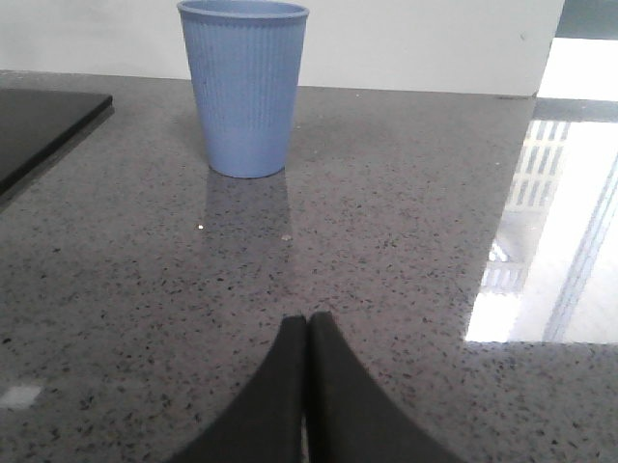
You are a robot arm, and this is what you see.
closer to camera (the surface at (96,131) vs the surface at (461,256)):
the surface at (461,256)
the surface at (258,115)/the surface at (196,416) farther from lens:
the surface at (258,115)
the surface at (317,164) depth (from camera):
36cm
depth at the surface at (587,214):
32cm
